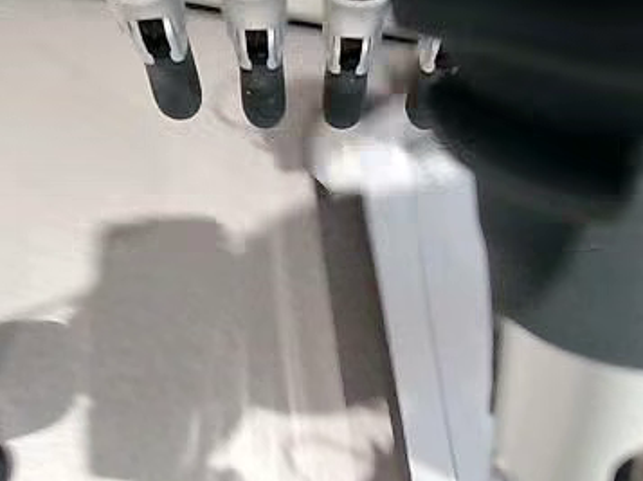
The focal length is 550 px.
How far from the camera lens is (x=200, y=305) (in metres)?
0.71

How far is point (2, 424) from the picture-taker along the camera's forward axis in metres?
0.57

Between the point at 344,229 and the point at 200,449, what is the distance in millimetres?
369

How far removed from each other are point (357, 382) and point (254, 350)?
170mm

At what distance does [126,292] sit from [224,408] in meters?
0.19

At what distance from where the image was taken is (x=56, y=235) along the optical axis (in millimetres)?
634

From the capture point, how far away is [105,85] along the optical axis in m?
0.69

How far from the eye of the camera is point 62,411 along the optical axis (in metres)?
0.60

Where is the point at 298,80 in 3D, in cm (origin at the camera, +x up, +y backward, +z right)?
(23.5, -83.3, -3.6)

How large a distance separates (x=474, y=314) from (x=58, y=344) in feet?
1.50

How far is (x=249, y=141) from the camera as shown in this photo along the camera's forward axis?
0.78 meters

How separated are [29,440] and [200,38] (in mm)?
547

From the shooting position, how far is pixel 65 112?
66.4 centimetres

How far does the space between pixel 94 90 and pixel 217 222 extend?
219mm

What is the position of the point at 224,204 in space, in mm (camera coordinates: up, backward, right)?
(48, -746, -133)

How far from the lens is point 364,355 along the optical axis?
2.671 ft

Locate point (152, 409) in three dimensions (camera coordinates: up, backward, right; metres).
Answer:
(-0.207, -0.655, -0.207)

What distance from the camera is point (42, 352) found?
0.61 metres
